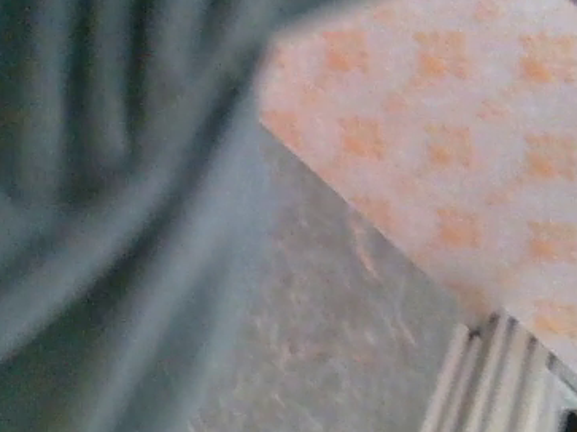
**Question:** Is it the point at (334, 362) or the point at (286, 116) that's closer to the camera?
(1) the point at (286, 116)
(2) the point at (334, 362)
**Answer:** 2

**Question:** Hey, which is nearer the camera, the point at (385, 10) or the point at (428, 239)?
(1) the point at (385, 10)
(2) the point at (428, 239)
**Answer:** 1

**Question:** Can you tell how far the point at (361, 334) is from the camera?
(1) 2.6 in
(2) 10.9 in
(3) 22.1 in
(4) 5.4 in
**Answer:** 3

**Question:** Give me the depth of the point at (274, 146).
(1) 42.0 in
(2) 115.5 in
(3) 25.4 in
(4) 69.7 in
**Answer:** 3

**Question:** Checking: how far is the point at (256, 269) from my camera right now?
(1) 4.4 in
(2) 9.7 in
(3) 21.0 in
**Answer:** 3

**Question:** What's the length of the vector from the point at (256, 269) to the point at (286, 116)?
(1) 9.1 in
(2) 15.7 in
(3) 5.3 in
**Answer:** 1

